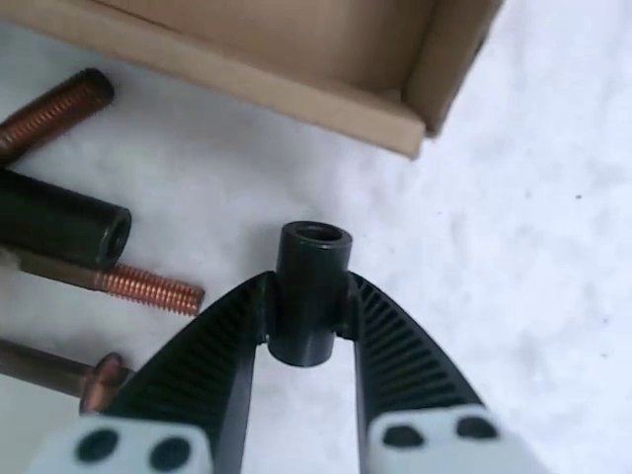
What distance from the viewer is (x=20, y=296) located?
0.448 feet

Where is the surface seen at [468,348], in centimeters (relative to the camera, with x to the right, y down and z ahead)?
(4.4, 3.4, 13.6)

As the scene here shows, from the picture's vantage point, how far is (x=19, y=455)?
15.5cm

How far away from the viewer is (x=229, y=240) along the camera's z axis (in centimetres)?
12.9

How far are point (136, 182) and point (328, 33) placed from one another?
6.5cm

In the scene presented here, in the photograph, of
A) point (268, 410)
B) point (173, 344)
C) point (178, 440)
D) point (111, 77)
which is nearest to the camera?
point (178, 440)

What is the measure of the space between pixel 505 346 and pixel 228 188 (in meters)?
0.094

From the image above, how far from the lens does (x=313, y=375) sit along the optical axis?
5.52 inches

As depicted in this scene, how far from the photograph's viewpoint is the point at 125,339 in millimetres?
139

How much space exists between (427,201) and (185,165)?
6.7 centimetres

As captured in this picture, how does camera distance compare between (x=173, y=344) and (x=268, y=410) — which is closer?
(x=173, y=344)

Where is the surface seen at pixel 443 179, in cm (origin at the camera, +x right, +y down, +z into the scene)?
(3.2, -1.6, 12.1)

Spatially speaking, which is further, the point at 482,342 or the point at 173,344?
the point at 482,342

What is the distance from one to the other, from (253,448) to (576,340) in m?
0.108

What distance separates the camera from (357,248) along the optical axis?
0.419ft

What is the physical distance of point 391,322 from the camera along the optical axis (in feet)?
0.346

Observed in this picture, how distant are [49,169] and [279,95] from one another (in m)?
0.087

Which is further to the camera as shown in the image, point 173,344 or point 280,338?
point 280,338

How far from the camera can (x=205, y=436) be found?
0.247 ft

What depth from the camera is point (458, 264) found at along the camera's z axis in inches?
5.04

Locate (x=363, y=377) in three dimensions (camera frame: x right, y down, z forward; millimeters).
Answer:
(8, 29, 91)

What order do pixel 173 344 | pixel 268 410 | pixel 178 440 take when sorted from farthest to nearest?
1. pixel 268 410
2. pixel 173 344
3. pixel 178 440
